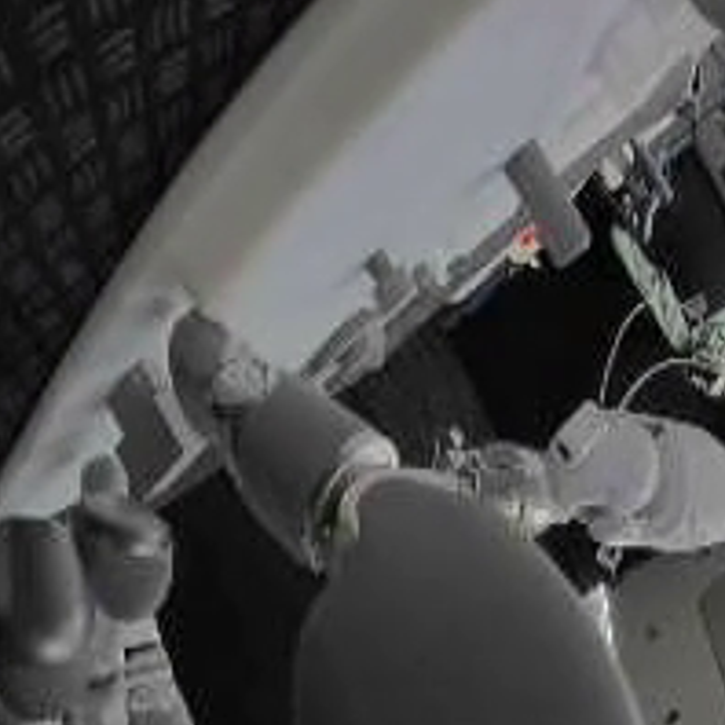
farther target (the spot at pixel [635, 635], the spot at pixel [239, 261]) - The spot at pixel [635, 635].
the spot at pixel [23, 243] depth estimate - 6.9 centimeters.
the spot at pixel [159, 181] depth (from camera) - 8.9 centimeters.
